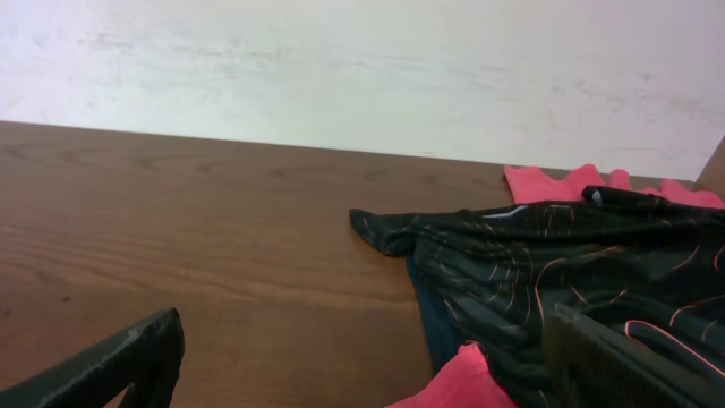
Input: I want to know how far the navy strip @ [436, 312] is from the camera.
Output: approximately 317 millimetres
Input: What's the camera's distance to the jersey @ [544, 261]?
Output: approximately 371 millimetres
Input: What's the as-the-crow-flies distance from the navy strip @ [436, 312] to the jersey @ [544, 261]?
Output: approximately 137 millimetres
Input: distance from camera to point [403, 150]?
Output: approximately 600 millimetres
